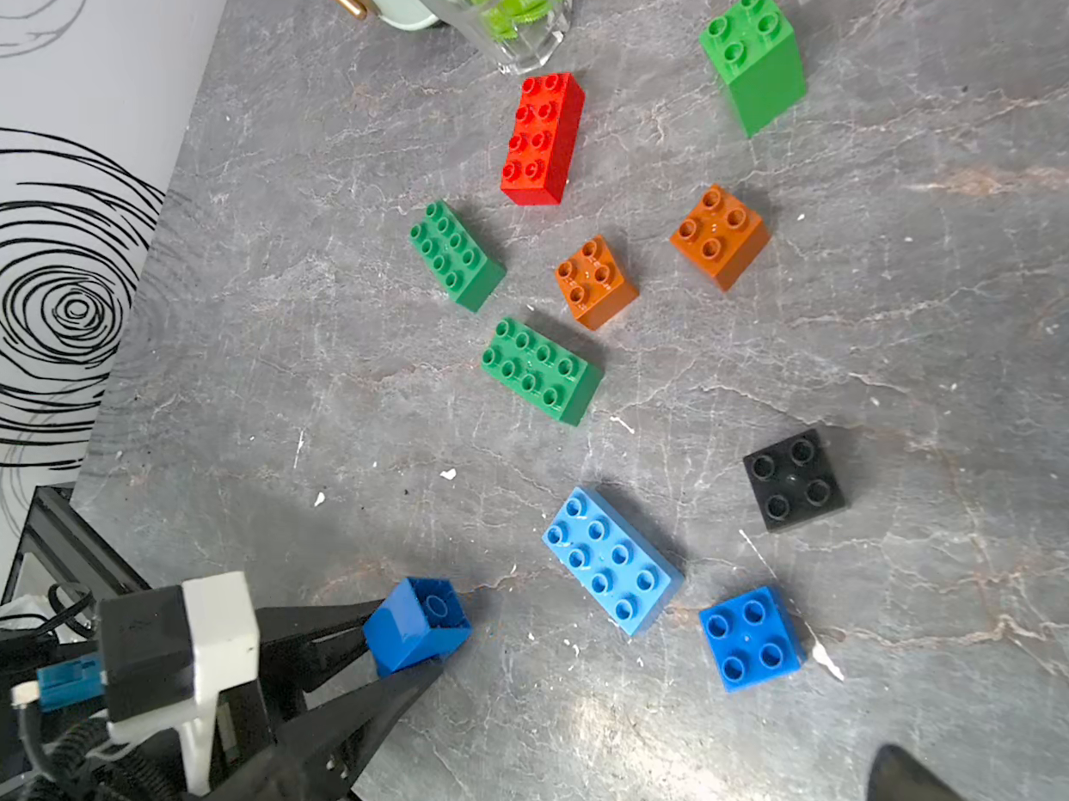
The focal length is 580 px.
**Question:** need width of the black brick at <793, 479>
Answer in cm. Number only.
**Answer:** 3.2

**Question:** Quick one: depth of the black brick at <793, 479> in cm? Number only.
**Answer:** 23.4

